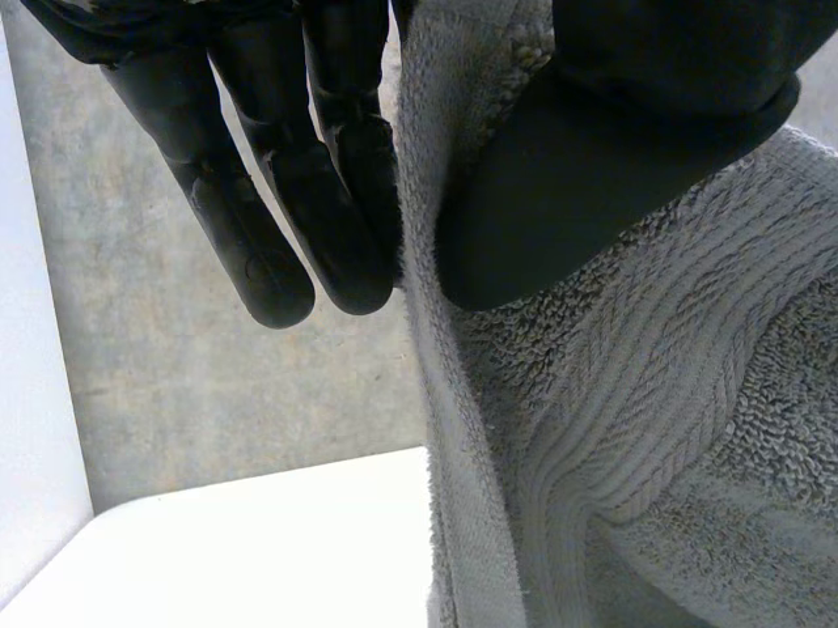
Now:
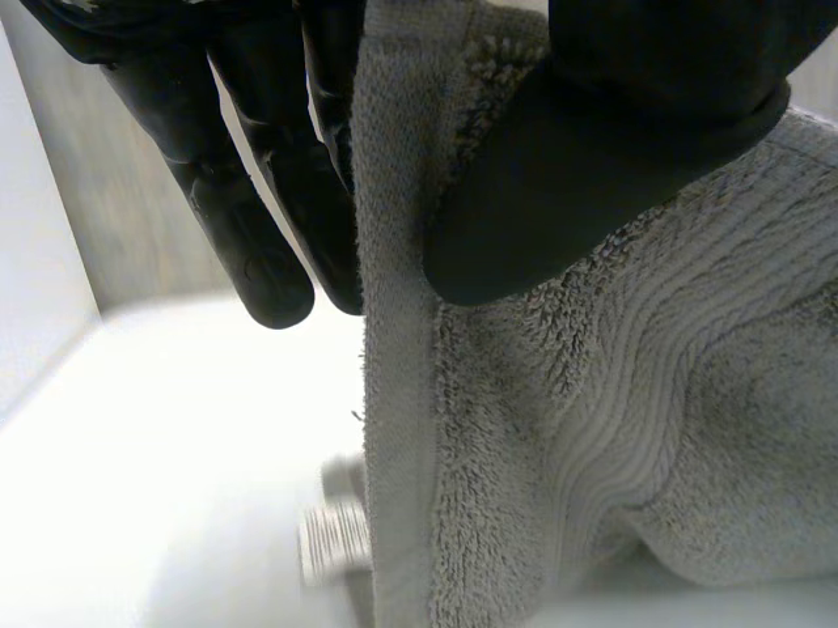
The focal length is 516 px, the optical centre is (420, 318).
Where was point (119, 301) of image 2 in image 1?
[119, 501]
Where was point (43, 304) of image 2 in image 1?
[24, 505]
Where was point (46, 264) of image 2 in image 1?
[37, 457]
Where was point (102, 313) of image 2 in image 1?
[99, 514]
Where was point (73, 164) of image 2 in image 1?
[87, 346]
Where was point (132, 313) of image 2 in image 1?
[131, 508]
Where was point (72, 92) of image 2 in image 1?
[95, 276]
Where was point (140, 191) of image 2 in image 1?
[153, 371]
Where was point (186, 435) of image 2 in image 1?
out of view
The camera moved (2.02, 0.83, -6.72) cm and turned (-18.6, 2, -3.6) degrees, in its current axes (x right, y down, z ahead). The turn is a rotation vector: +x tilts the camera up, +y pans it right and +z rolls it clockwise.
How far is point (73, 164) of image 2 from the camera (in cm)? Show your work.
Same point in image 1: (87, 346)
Lens distortion: small
Without the rotation = (87, 346) rotated by (18.6, -2, 3.6) degrees = (50, 150)
Disparity in x = 50 - 73 = -23 px
Pixels from centre = 50 - 420 = -370 px
Depth = (focal length * move right - pixels from centre * move ahead) / disparity = (516 * 2.02 - (-370) * (-6.72)) / (-23) = (1042.32 - 2486.4) / (-23) = -1444.08 / (-23) = 62.8 cm
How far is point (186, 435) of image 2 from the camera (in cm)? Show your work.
Same point in image 1: out of view, so can't triangulate
Depth ~ 42.3 cm
